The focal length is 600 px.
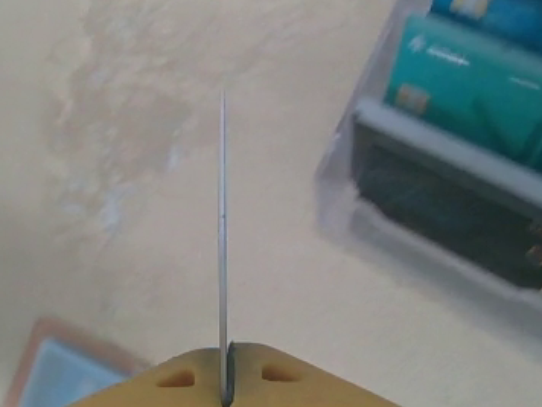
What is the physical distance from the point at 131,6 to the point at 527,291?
8.97 inches

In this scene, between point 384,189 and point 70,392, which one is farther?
point 70,392

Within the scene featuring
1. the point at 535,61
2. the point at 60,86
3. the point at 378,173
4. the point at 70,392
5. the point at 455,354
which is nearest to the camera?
the point at 535,61

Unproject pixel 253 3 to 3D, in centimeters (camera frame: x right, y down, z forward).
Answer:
(-0.9, -9.6, 28.3)

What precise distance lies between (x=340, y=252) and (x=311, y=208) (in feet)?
0.07

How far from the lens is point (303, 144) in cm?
26.8

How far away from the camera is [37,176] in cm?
31.0

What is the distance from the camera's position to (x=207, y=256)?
276mm

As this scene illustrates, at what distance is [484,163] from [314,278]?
0.312 feet

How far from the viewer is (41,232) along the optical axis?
0.30 metres

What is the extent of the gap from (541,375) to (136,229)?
18.1cm

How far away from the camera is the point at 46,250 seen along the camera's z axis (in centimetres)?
30.3

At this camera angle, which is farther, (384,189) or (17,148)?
(17,148)

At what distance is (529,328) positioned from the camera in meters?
0.23

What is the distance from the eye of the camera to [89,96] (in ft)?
1.00

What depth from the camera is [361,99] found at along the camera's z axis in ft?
0.68

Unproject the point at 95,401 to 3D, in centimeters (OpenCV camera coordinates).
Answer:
(-2.2, 2.4, 7.4)

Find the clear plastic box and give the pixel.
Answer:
(506,194)
